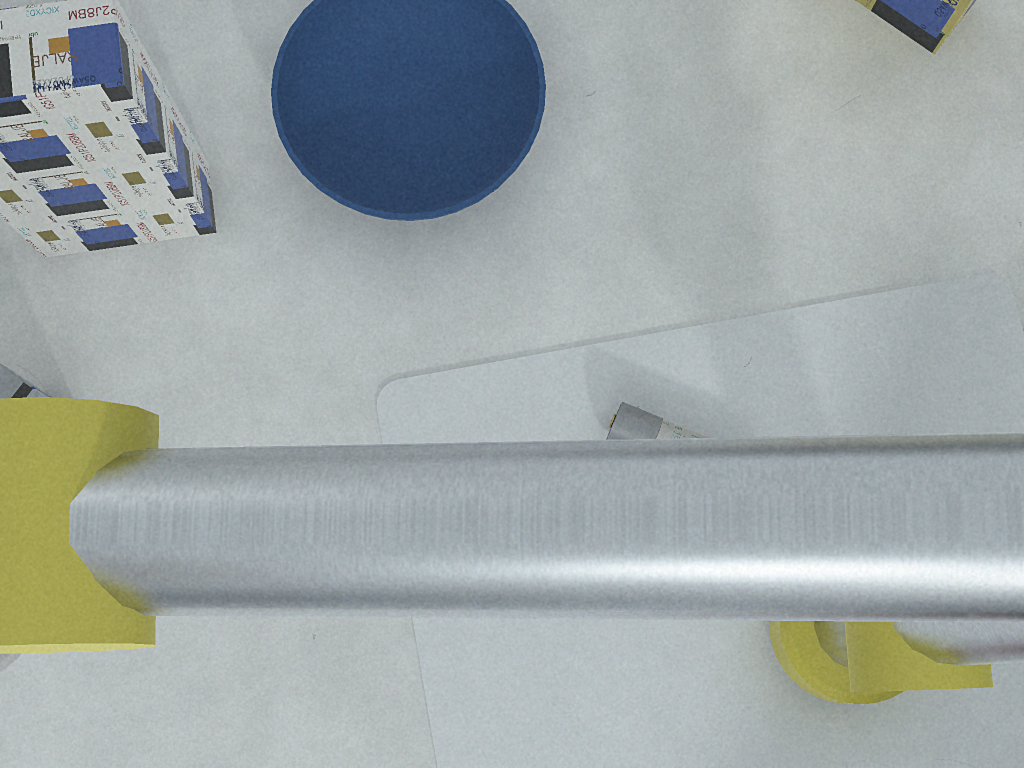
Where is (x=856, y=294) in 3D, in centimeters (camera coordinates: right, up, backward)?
(17.5, 4.5, -71.7)

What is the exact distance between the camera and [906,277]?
0.719 m

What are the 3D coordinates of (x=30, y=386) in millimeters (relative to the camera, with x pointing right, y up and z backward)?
(-215, -1, -631)

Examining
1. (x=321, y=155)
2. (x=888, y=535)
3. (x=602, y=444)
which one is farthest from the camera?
(x=321, y=155)

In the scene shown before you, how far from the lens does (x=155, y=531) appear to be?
13.11 inches

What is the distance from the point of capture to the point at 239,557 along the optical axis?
1.079 feet

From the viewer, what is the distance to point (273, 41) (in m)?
0.744

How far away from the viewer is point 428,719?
0.671 meters

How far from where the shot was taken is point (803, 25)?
748 millimetres

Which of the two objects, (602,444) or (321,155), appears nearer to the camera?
(602,444)

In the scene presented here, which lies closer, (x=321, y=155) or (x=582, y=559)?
(x=582, y=559)

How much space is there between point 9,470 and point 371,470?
3.46 inches

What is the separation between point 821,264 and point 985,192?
0.311 feet

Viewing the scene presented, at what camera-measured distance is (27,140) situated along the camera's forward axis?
1.904ft

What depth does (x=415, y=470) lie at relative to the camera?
1.069ft

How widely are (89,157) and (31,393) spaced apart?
110mm

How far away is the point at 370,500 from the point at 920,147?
0.501m

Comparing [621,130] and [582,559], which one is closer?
[582,559]

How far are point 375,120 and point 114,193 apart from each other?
14.7 cm

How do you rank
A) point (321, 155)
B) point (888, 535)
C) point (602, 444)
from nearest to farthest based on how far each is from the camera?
point (888, 535) < point (602, 444) < point (321, 155)

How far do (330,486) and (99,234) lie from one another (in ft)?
1.362

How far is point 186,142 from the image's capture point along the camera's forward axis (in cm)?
67.0

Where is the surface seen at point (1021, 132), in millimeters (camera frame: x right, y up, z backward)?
(265, 131, -736)
